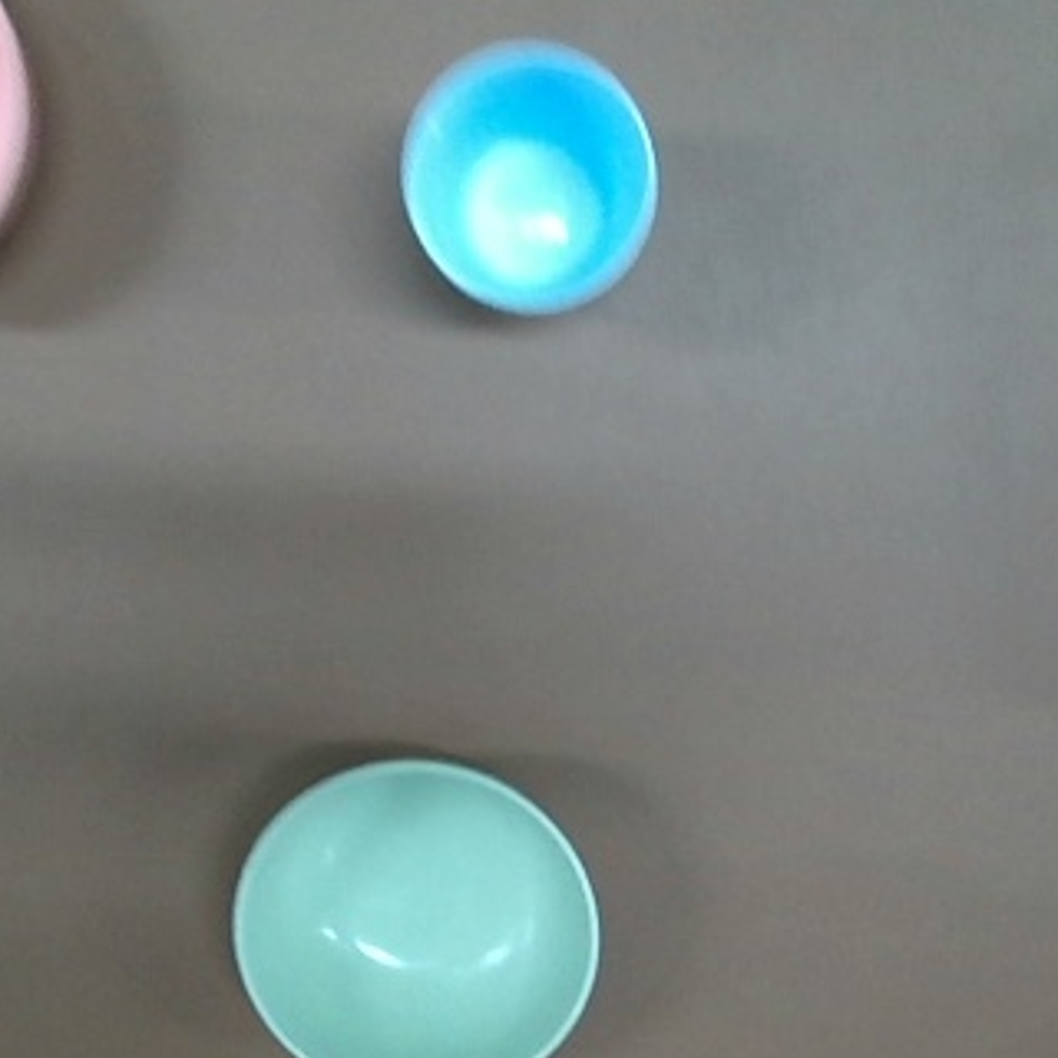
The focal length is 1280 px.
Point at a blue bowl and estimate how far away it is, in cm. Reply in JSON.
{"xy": [530, 180], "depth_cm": 46.0}
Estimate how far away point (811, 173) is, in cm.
46.4
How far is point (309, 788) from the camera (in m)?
0.517
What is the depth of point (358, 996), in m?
0.516
